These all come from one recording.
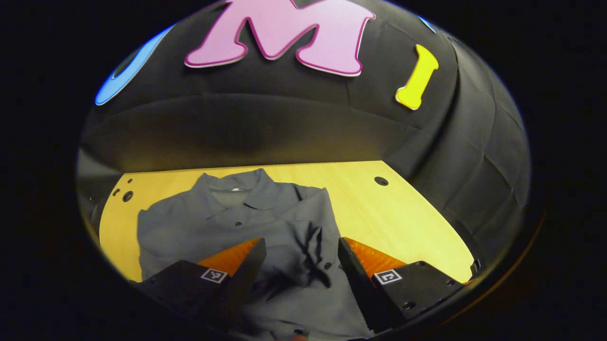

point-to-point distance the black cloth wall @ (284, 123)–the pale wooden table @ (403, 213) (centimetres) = 41.8
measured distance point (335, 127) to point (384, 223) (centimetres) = 30.7
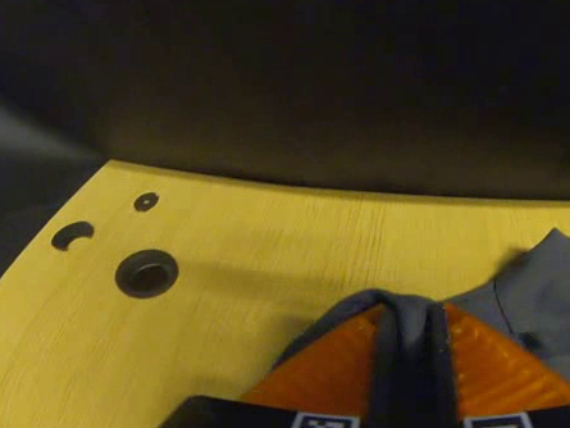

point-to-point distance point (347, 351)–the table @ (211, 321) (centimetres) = 16.9
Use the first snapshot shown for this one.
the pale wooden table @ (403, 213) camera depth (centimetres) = 35.3
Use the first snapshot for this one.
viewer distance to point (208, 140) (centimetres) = 30.7
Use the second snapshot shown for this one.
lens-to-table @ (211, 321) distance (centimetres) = 27.0
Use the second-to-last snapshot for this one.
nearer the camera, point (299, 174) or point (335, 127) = point (335, 127)
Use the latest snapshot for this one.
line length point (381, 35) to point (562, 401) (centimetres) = 19.2
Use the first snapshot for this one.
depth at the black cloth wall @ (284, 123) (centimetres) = 33.3
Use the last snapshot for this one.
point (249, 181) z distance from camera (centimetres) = 37.3
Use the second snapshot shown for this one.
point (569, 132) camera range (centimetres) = 20.7
